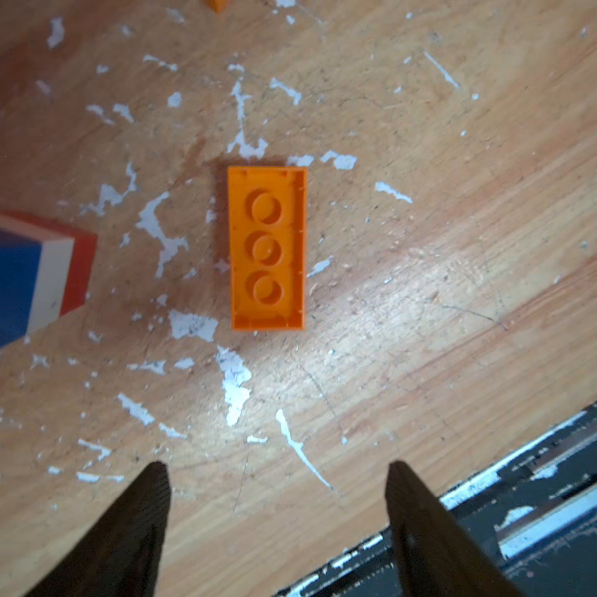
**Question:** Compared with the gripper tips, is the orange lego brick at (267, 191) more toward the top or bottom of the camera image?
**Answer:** top

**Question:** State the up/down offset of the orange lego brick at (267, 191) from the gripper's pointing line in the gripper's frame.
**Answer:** 59mm up

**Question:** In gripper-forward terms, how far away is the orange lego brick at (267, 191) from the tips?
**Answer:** 78mm

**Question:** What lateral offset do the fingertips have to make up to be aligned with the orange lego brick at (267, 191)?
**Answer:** 3mm to the left

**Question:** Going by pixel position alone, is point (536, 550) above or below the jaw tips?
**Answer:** below

